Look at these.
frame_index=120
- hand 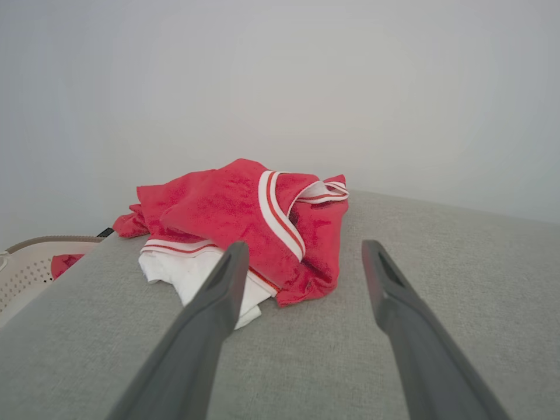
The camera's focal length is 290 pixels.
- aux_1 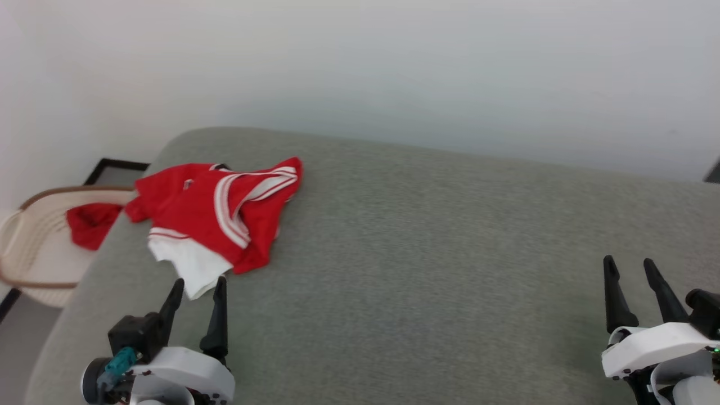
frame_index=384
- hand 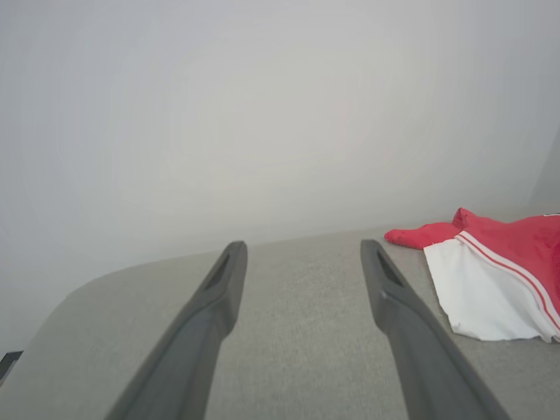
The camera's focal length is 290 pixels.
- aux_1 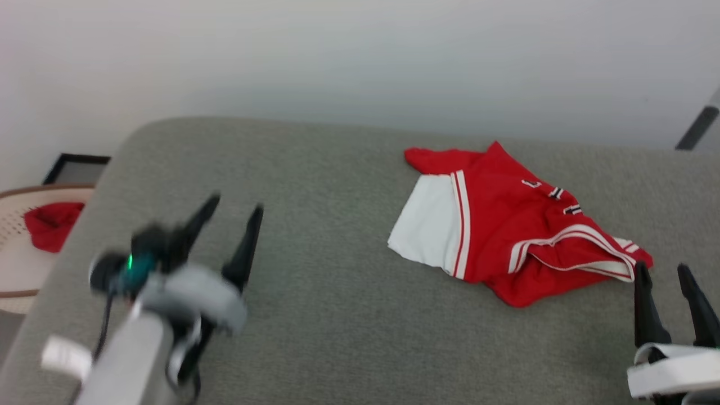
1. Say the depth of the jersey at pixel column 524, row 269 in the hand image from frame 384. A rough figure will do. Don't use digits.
twenty-eight centimetres
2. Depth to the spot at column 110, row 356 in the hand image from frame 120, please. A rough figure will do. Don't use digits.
twenty-two centimetres
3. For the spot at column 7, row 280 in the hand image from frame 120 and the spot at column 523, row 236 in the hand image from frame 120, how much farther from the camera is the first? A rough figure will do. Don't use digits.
thirty centimetres
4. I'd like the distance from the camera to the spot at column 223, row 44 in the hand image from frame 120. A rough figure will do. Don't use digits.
fifty-one centimetres
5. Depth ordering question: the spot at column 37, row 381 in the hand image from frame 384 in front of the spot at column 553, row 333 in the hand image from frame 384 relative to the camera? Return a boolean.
false
